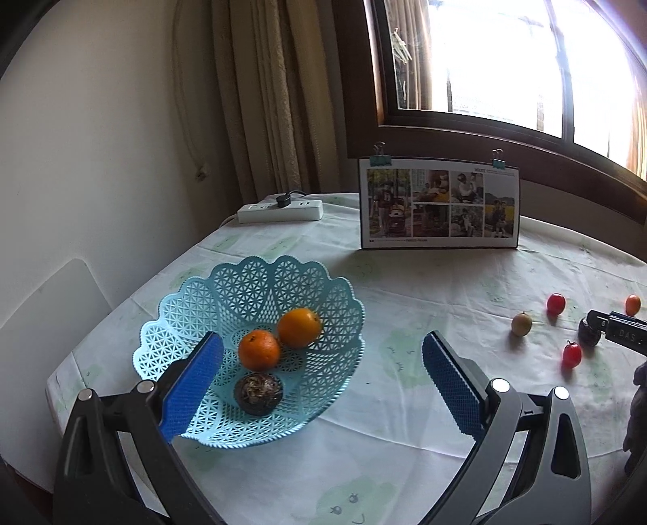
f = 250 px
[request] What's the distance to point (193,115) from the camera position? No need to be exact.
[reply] 62 centimeters
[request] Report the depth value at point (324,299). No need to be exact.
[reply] 25 centimeters
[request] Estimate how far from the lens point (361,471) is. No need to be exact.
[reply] 13 centimeters
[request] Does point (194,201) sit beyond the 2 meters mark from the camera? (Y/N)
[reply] N
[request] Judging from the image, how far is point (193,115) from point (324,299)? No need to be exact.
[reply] 76 centimeters
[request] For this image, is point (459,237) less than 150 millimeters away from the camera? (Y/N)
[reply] N
